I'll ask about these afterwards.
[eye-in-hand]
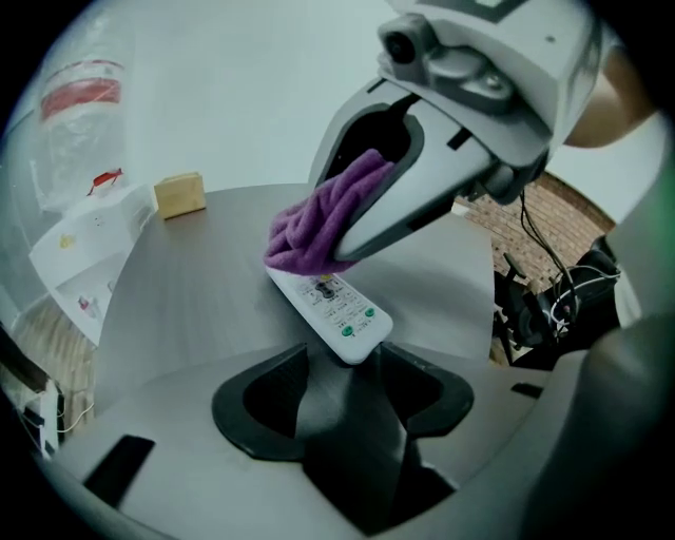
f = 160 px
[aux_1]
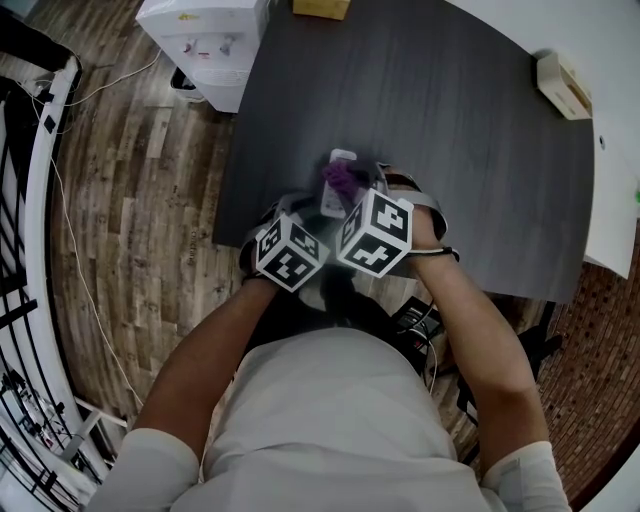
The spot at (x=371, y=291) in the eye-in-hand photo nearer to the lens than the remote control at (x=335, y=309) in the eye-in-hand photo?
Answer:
No
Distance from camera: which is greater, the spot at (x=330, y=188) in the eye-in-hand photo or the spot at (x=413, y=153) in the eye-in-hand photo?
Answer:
The spot at (x=330, y=188) in the eye-in-hand photo
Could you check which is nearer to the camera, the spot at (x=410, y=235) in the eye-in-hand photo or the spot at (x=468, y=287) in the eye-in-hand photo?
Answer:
The spot at (x=468, y=287) in the eye-in-hand photo
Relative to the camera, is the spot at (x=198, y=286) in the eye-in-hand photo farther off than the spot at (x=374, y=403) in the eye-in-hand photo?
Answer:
Yes
